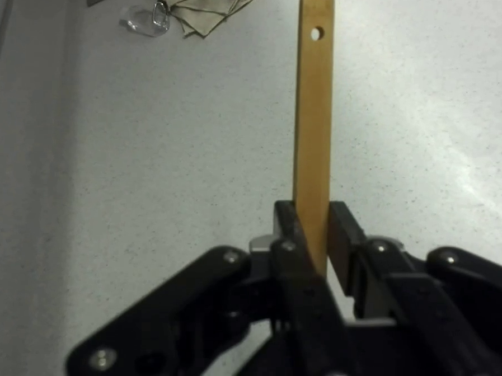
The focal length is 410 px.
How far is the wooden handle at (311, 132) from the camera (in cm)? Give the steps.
Real size: about 1.3 cm
Edges: (295, 132), (330, 133)
Size in the image = sqrt((330 - 295)^2 + (133 - 132)^2) = 35 px
Distance = focal length * real size / size in the image = 410 * 1.3 / 35 = 15.2 cm
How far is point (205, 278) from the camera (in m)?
0.110
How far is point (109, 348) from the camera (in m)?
0.086
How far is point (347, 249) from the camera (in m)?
0.136
